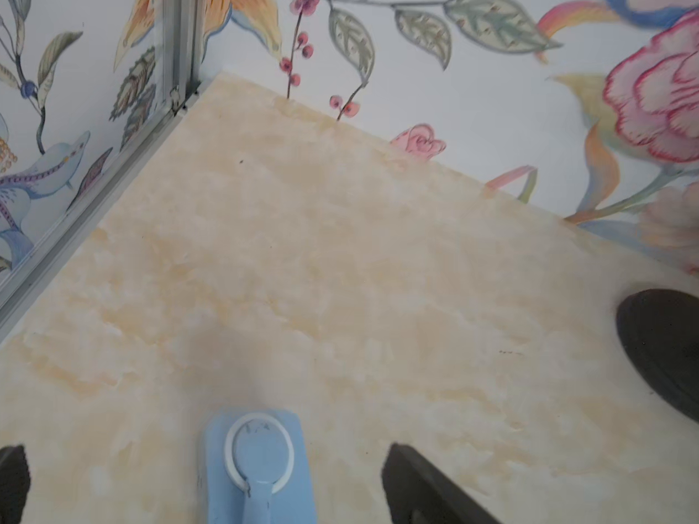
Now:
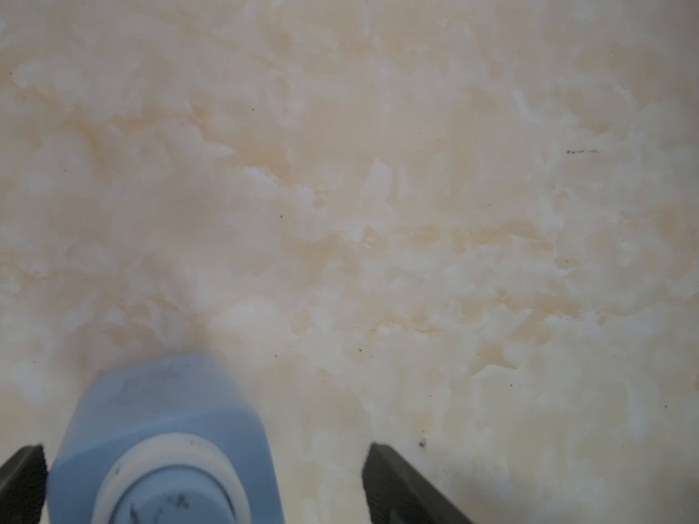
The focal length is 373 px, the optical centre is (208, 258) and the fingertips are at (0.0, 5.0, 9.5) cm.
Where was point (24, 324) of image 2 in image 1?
[170, 392]
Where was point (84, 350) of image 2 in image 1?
[198, 414]
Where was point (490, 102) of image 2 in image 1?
[441, 316]
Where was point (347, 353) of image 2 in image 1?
[358, 453]
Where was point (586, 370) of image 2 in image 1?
[551, 512]
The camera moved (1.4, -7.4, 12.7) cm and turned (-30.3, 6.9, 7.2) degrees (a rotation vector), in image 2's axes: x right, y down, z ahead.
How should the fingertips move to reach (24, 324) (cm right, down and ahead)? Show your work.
Same point in image 1: (170, 392)
Lens distortion: small, but non-square pixels can throw off triangulation
Estimated depth ≈ 14.2 cm
Right of the camera = (x - centre x) * depth / focal length = (24 - 208) * 14.2 / 373 = -7.0 cm
Down from the camera = (y - centre y) * depth / focal length = (324 - 258) * 14.2 / 373 = 2.5 cm
From the fingertips = (right, down, depth) - fingertips = (-7.0, 2.5, 14.2) - (0.0, 5.0, 9.5) = (-7.0, -2.5, 4.7) cm
Would the fingertips close on that exact spot? no
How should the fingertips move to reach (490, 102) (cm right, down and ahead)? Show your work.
Same point in image 1: (441, 316)
Lens distortion: small
With the camera's turn undone = (441, 316) rotated by (30.3, -6.9, -7.2) degrees = (390, 86)
Shift in x = 390 - 490 = -100 px
Pixels from centre = 390 - 208 = 182 px
Depth = (focal length * move right - pixels from centre * move ahead) / shift = (373 * 1.4 - 182 * 12.7) / (-100) = (522.2 - 2311.4) / (-100) = -1789.2 / (-100) = 17.9 cm
Right of the camera ≈ 13.6 cm
Down from the camera ≈ -7.0 cm
From the fingertips = (right, down, depth) - fingertips = (13.6, -7.0, 17.9) - (0.0, 5.0, 9.5) = (13.6, -12.0, 8.4) cm
Would the fingertips close on that exact spot? no
